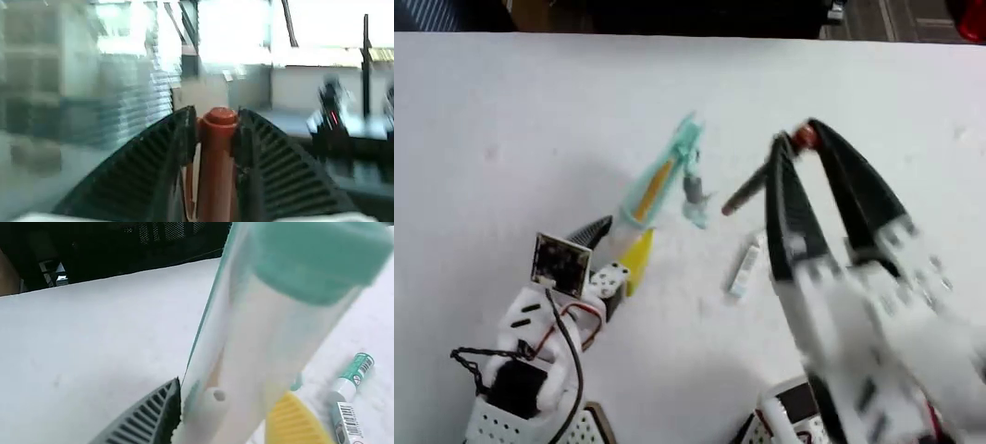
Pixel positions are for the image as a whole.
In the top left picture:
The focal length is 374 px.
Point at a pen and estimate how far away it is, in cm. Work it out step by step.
Pixel: (219, 156)
Endpoints: (198, 181), (232, 182)
Size in pixels = sqrt((232 - 198)**2 + (182 - 181)**2) = 34 px
Actual size ~ 1.2 cm
Distance from the camera = focal length * actual size / size in pixels = 374 * 1.2 / 34 = 13.2 cm
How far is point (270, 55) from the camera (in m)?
2.18
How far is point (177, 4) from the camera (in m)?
1.38
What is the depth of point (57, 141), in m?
0.96
